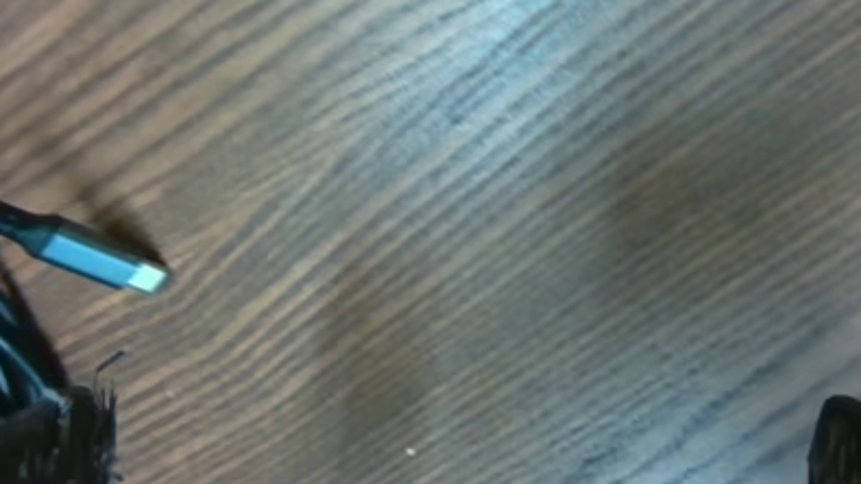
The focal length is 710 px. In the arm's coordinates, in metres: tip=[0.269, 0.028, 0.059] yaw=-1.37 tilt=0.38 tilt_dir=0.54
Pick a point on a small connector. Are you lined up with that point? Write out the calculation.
Small connector: pixel (57, 240)
Where the gripper would land: (513, 299)
Offset right in the image ≈ -0.103 m
Offset up in the image ≈ 0.014 m
Image right, in the arm's axes = (cos(yaw), sin(yaw)) = (cos(-1.37), sin(-1.37)) = (0.199, -0.980)
Image up, in the arm's axes = (-sin(yaw), cos(yaw)) = (0.980, 0.199)
Move = offset right × image right + offset up × image up = -0.103 × (0.199, -0.980) + 0.014 × (0.980, 0.199) = (-0.007, 0.104) m
Goal = tip + move = (0.269, 0.028) + (-0.007, 0.104) = (0.262, 0.132) m
Distance to move = √((-0.007)² + 0.104²) = 0.104 m
Lined up (within 0.02 m)? 0.104 ≥ 0.02, so no
